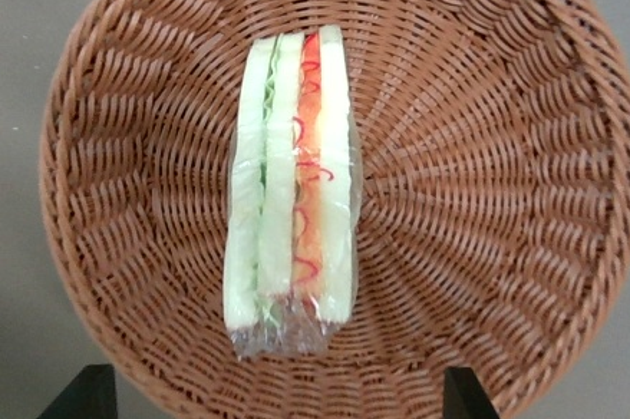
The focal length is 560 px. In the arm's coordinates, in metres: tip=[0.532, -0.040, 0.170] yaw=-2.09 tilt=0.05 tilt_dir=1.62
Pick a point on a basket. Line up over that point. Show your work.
Basket: at (492, 190)
Going straight down, the gripper lands at: (296, 318)
Gap right in the image ≈ 0.098 m
Gap up in the image ≈ 0.027 m
Image right, in the arm's axes = (cos(yaw), sin(yaw)) = (cos(-2.09), sin(-2.09)) = (-0.496, -0.868)
Image up, in the arm's axes = (-sin(yaw), cos(yaw)) = (0.868, -0.496)
Move = gap right × image right + gap up × image up = 0.098 × (-0.496, -0.868) + 0.027 × (0.868, -0.496) = (-0.025, -0.098) m
Target = tip + move = (0.532, -0.040) + (-0.025, -0.098) = (0.507, -0.138) m
Distance to move = √((-0.025)² + (-0.098)²) = 0.101 m
Already lined up (within 0.02 m)? 0.101 ≥ 0.02, so no
